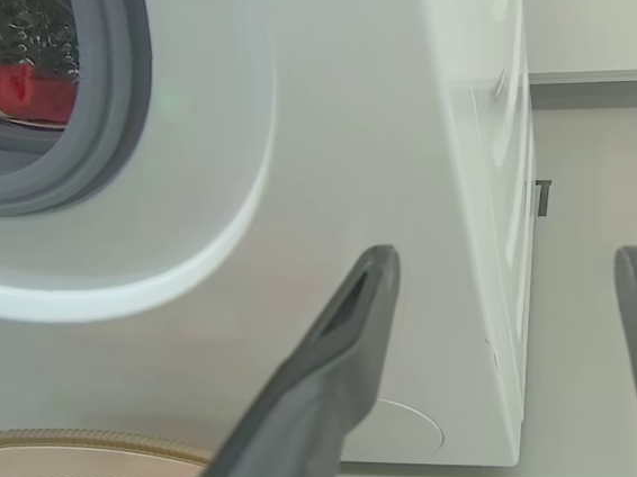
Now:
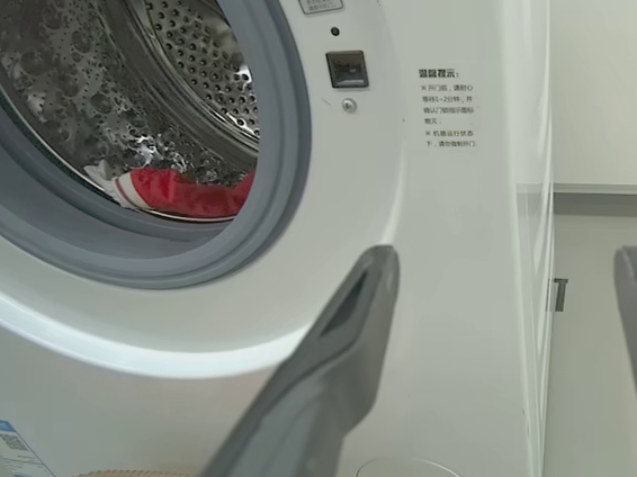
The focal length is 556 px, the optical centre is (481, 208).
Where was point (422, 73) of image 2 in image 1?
out of view
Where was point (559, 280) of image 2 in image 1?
[542, 182]
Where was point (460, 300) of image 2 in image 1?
[385, 206]
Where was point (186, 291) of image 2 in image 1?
[49, 217]
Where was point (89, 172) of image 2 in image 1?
out of view
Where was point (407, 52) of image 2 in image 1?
out of view
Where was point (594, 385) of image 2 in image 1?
[582, 295]
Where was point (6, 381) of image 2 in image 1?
out of view
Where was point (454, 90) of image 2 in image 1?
out of view
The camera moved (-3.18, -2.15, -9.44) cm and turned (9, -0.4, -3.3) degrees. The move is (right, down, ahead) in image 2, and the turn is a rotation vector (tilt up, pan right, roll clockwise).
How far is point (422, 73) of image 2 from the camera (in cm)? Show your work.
Same point in image 1: out of view, so can't triangulate
Depth ≈ 28.2 cm
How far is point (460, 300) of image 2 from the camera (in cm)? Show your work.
Same point in image 1: (385, 206)
Lens distortion: small
With the camera's turn undone = (385, 206) rotated by (-9, 0.4, 3.3) degrees = (386, 288)
Disparity in x = 386 − 460 = -74 px
Pixels from centre = 386 − 481 = -95 px
Depth = (focal length × move right − pixels from centre × move ahead) / disparity = (556 × (-3.18) − (-95) × (-9.44)) / (-74) = (-1768.08 − 896.8) / (-74) = -2664.88 / (-74) = 36.0 cm
